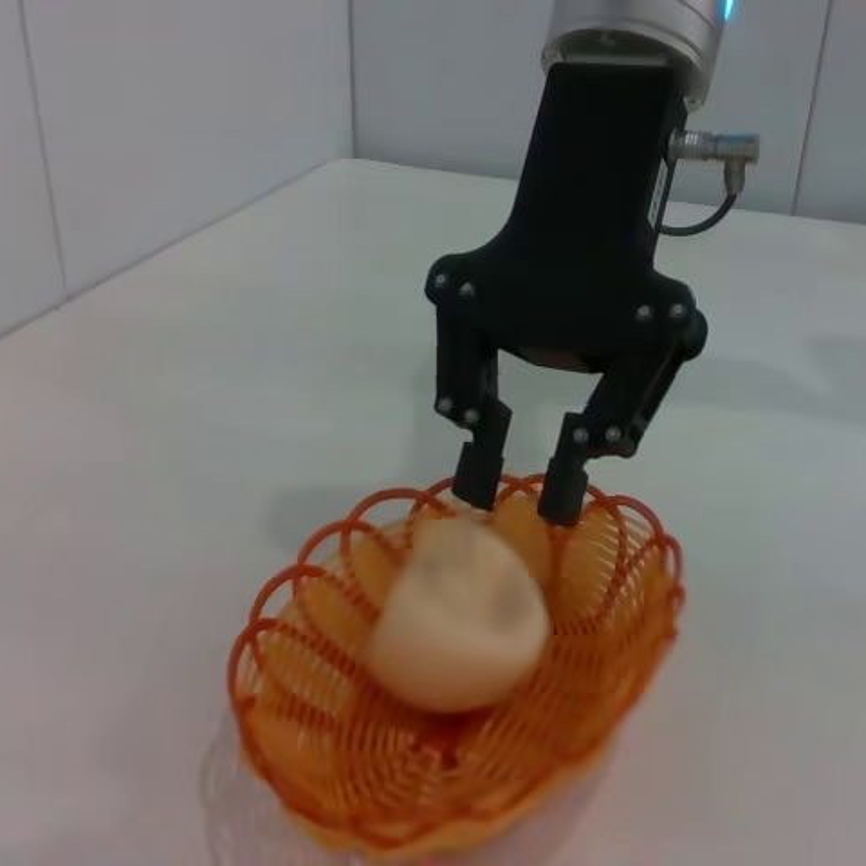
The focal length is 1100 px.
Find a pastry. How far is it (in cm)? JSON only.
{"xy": [459, 616], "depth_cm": 35.2}
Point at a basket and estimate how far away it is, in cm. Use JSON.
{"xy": [646, 605], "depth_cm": 38.7}
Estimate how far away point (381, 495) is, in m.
0.44
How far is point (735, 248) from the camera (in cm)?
82.4
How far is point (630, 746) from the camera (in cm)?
37.1
